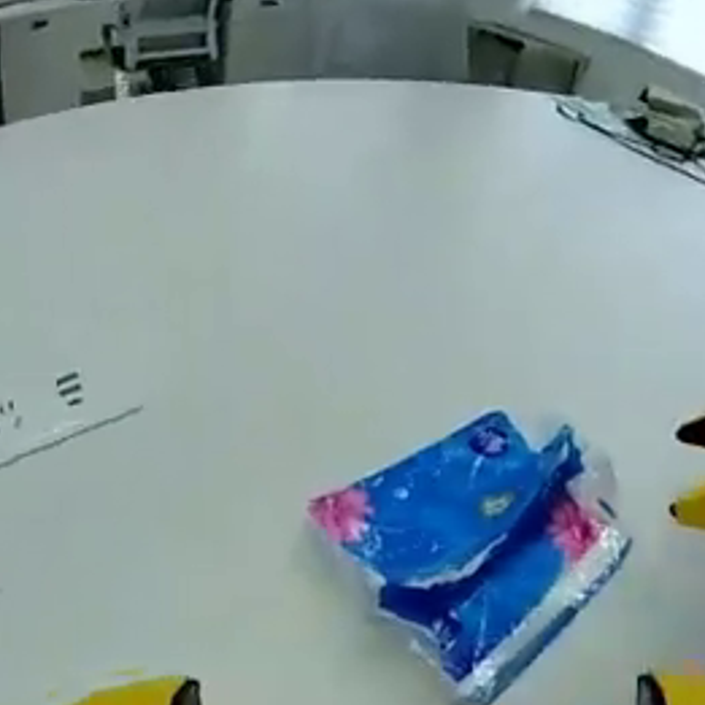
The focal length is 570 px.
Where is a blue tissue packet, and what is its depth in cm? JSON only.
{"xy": [484, 538], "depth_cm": 23.5}
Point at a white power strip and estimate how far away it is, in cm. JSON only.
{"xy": [28, 422], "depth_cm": 24.7}
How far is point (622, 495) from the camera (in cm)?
30.5
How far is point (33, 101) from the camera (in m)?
1.916
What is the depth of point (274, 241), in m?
0.407
